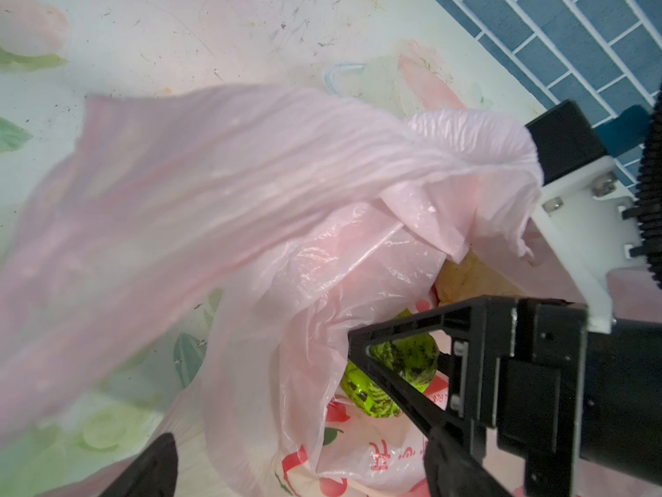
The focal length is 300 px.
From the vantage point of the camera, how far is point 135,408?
0.147m

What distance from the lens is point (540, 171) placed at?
13.0 cm

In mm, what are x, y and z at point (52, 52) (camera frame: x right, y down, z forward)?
(-182, -120, 186)

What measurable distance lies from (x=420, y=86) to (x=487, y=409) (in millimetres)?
381

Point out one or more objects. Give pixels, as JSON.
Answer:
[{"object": "textured green fruit", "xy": [406, 353]}, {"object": "cream fruit", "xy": [472, 280]}]

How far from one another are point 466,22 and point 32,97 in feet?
1.954

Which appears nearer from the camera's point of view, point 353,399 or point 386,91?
point 353,399

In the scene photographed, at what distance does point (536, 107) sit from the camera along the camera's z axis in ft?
1.869

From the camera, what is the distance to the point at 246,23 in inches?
11.07

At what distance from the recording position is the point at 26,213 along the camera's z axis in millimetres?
151

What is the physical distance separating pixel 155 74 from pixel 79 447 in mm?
231

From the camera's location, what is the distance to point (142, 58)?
217mm

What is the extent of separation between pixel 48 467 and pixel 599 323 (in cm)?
23.8

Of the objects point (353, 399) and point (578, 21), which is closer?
point (353, 399)

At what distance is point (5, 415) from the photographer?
12.0cm

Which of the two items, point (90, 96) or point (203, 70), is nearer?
point (90, 96)

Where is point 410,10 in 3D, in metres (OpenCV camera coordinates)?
(0.105, -0.301, 0.446)

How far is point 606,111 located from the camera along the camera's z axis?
1.981ft
